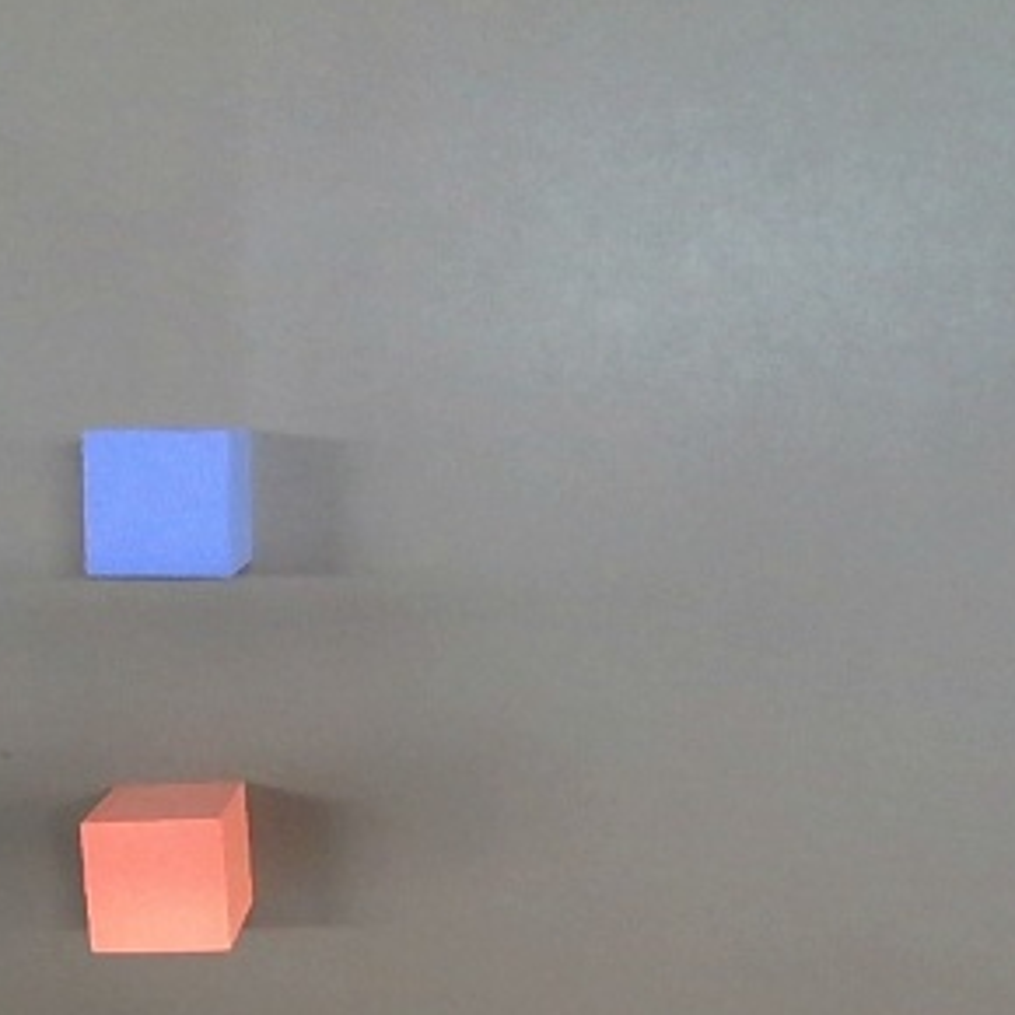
Hey, how wide's the blue block @ (x=162, y=491)? Reply in plain English.
Answer: Somewhere near 2.6 inches.
How much jaw opening does the orange block @ (x=162, y=841) require? Reply in plain English.
Answer: I'd put it at 2.8 inches.
What depth does the camera see the orange block @ (x=162, y=841) at? Reply in plain English.
Answer: The orange block @ (x=162, y=841) sits about 23.0 inches away.
How far away from the viewer does the blue block @ (x=162, y=491) sit? Reply in plain English.
Answer: The blue block @ (x=162, y=491) sits about 21.7 inches away.
For the log: distance between the orange block @ (x=162, y=841) and the blue block @ (x=162, y=491)? Reply in plain English.
Answer: roughly 5.9 inches
